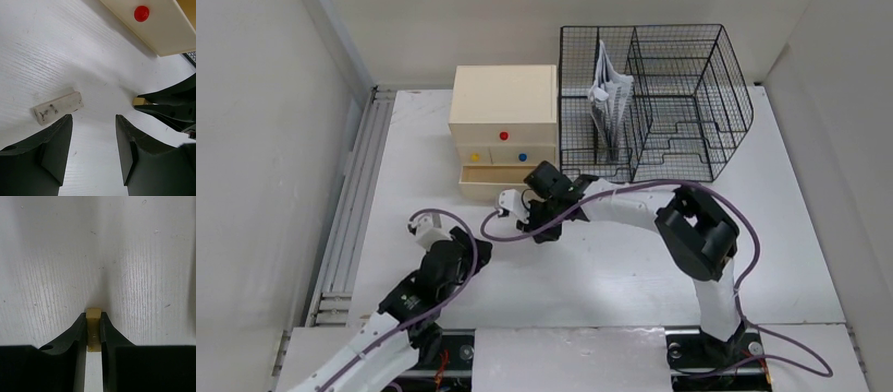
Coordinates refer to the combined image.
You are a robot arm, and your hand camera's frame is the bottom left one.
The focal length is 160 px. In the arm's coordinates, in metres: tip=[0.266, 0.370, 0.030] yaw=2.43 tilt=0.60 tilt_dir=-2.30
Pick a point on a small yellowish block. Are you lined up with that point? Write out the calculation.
Small yellowish block: at (94, 329)
Going straight down, the gripper lands at: (94, 315)
Error right in the picture ≈ 0.000 m
Error up in the picture ≈ -0.003 m
Picture right, in the arm's axes = (cos(yaw), sin(yaw)) = (cos(2.43), sin(2.43)) = (-0.757, 0.653)
Picture up, in the arm's axes = (-sin(yaw), cos(yaw)) = (-0.653, -0.757)
Move = error right · picture right + error up · picture up = 0.000 · (-0.757, 0.653) + (-0.003) · (-0.653, -0.757) = (0.002, 0.002) m
Goal = tip + move = (0.266, 0.370) + (0.002, 0.002) = (0.268, 0.372) m
Distance to move = √(0.002² + 0.002²) = 0.003 m
Lined up (within 0.02 m)? 0.003 < 0.02, so yes
